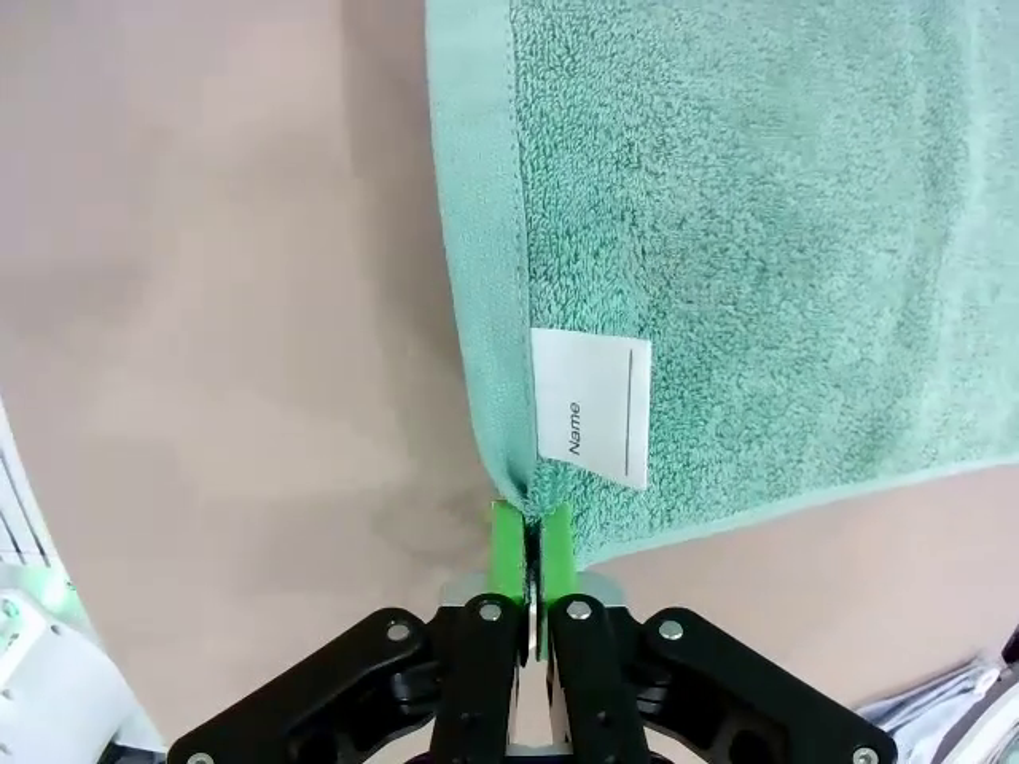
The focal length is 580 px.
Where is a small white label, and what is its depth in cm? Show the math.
Pixel: (591, 408)
Opposite edges: (537, 407), (649, 411)
Apparent size = √((649 − 537)² + (411 − 407)²) = 112 px
True size ≈ 2.7 cm
Distance = focal length × true size / apparent size = 580 × 2.7 / 112 = 14.0 cm
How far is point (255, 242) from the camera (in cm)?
13.9
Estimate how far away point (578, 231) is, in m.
0.139
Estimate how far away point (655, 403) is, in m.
0.159
